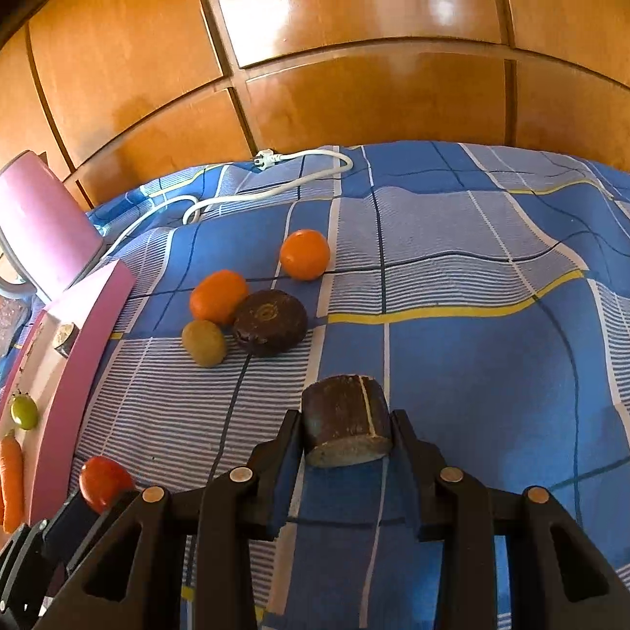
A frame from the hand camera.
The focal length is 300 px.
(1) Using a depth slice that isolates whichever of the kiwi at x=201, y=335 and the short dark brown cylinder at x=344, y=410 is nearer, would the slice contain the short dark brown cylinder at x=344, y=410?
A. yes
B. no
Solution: A
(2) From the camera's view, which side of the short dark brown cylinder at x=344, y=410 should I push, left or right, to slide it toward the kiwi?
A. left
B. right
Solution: B
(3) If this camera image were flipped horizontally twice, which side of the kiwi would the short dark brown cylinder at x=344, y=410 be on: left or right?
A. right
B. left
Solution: A
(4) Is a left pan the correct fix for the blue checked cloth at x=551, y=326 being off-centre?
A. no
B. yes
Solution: A
